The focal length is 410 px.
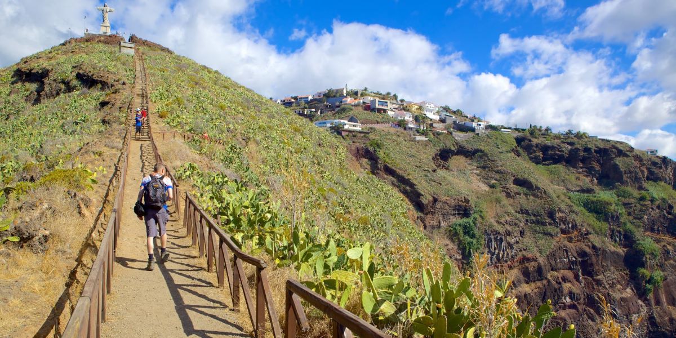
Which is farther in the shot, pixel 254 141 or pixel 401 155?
pixel 401 155

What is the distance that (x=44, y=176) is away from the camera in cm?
1003

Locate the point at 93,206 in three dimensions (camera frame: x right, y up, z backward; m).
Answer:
(-5.20, -0.80, -8.75)

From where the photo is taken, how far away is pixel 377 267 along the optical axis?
5.74m

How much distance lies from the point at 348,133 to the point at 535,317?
208 feet

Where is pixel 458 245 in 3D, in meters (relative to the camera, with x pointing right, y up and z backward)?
(14.87, -9.50, -50.78)

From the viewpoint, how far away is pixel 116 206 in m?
6.54

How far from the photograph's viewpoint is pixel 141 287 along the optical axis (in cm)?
551

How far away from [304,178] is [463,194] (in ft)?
172

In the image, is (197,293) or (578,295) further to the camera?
(578,295)

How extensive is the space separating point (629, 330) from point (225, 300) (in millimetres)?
4247

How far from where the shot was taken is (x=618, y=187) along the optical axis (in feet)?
251

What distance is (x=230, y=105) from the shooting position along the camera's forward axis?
3055 cm

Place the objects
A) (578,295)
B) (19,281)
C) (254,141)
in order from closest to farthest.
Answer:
(19,281) → (254,141) → (578,295)

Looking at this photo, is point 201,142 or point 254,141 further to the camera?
point 254,141

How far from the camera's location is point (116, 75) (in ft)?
103

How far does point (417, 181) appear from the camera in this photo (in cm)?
5403

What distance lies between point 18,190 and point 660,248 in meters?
82.0

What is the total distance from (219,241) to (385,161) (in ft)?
166

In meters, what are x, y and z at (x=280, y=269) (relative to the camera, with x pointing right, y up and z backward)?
(-0.78, -1.35, -5.52)

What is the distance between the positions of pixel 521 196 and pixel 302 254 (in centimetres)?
6313

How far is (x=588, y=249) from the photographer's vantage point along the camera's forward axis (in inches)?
2334

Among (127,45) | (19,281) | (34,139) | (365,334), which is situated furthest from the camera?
(127,45)
